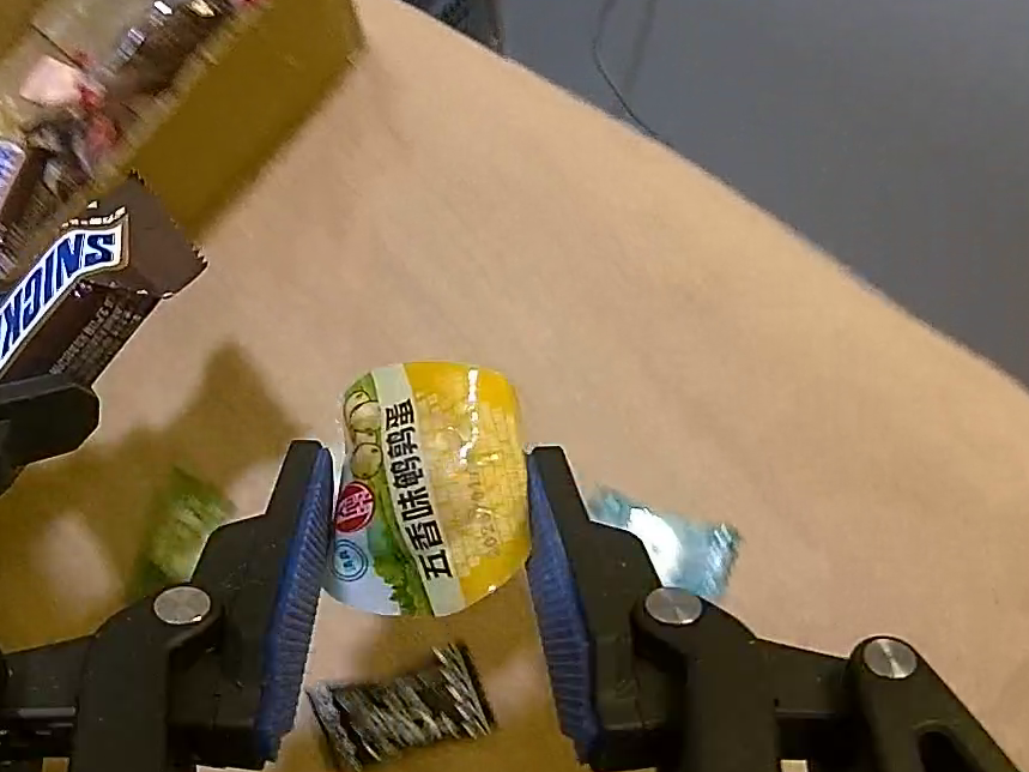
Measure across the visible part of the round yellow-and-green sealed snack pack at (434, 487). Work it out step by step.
Actual size ≈ 4.0 cm
Opposite edges: (424, 616), (445, 361)
Apparent size = sqrt((445 - 424)^2 + (616 - 361)^2) = 256 px
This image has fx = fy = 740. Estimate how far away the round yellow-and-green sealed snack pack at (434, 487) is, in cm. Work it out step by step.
Depth = focal length * actual size / apparent size = 740 * 4.0 / 256 = 11.6 cm
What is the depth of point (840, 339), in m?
0.208
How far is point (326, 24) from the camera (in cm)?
24.3
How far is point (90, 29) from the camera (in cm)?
29.6
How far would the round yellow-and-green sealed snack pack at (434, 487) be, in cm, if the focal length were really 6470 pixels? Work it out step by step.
Depth = focal length * actual size / apparent size = 6470 * 4.0 / 256 = 101.1 cm
